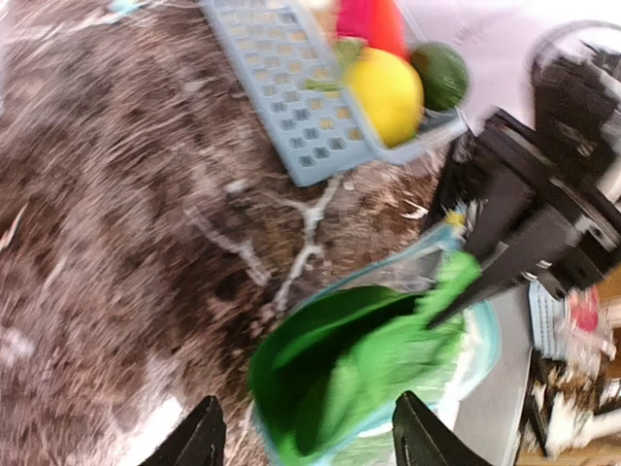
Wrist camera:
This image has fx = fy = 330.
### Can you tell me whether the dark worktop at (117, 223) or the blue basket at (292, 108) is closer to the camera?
I'd say the dark worktop.

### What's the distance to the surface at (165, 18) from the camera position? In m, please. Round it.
0.21 m, roughly.

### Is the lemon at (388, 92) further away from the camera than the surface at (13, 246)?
Yes

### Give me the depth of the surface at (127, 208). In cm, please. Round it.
Close to 17 cm.

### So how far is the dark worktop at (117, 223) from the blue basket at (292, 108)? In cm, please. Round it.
Roughly 13 cm in a straight line.

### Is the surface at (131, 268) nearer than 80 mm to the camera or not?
No

